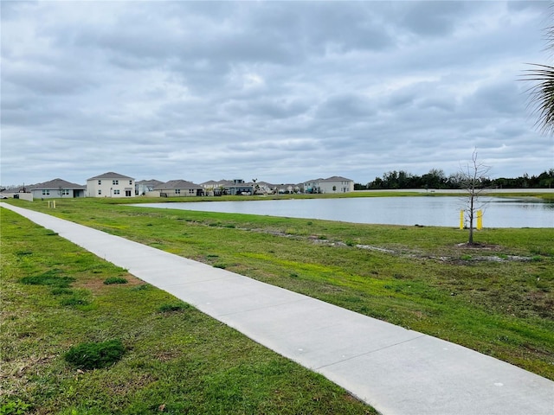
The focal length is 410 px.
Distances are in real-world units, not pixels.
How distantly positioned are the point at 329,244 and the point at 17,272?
10634 mm

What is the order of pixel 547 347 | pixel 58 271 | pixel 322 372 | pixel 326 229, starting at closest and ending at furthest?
pixel 322 372 < pixel 547 347 < pixel 58 271 < pixel 326 229

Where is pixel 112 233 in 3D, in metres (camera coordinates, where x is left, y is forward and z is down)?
(6.67, 16.69, 1.07)

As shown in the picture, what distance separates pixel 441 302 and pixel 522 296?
1.94 meters

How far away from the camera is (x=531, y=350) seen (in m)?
5.04

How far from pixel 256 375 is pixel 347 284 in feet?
16.9

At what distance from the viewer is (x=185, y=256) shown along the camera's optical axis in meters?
11.1

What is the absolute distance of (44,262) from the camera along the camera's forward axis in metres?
9.78

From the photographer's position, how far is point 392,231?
66.4 ft

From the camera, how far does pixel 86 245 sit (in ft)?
42.5

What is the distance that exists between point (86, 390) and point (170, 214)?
31373mm

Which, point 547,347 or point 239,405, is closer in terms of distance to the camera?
point 239,405

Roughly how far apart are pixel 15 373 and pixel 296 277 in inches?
223

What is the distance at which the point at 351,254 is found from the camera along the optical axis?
43.9 ft

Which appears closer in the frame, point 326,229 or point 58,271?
point 58,271

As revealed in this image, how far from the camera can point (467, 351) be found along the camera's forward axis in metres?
4.53

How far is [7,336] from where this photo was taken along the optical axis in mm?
4871

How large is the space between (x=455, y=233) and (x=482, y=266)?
7974 mm

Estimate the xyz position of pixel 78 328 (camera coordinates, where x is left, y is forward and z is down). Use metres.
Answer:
(2.52, 5.21, 1.53)

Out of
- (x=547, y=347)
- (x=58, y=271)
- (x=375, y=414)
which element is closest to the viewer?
(x=375, y=414)

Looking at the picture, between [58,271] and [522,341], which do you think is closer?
[522,341]

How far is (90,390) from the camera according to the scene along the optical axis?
3.65 metres

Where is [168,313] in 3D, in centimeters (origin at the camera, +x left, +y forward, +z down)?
(154, 582, 150)
